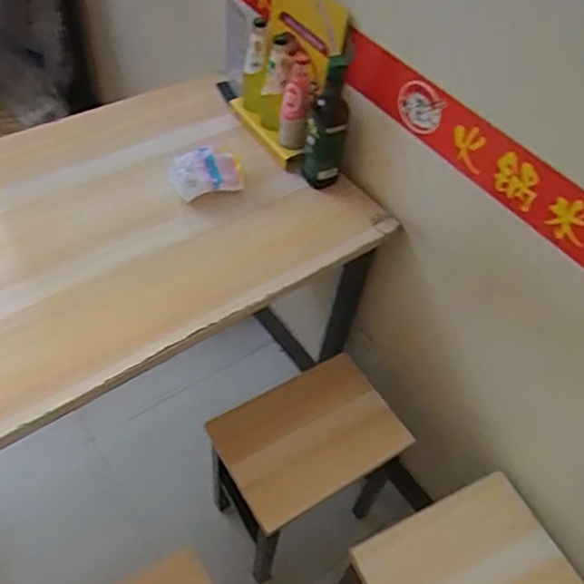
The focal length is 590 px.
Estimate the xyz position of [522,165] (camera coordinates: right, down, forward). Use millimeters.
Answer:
(321, -176, 822)

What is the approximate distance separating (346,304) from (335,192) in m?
0.317

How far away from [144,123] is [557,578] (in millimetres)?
1096

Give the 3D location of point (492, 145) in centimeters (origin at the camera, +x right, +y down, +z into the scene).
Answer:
(29.0, -21.2, 85.5)

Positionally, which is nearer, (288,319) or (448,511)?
(448,511)

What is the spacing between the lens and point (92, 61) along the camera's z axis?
205.1 cm

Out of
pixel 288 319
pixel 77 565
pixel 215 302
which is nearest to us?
pixel 215 302

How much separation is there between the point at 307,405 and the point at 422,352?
0.315m

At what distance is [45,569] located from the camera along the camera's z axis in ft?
4.509

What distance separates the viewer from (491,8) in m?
1.070

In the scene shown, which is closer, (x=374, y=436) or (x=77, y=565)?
(x=374, y=436)

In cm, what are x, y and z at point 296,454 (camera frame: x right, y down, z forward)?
(0.8, 31.0, 112.5)

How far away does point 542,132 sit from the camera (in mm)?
1256

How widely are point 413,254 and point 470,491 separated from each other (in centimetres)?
47.3

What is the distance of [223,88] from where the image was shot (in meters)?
1.308

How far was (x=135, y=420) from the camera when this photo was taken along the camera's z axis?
156.1cm

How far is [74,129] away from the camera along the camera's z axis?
3.765ft

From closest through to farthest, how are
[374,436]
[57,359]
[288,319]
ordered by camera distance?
[57,359] < [374,436] < [288,319]

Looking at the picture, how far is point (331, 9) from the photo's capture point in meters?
0.990

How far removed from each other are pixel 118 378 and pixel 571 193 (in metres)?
0.671

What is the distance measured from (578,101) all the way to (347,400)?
0.769 m

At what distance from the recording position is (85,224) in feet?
3.272

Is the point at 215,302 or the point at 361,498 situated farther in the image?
the point at 361,498
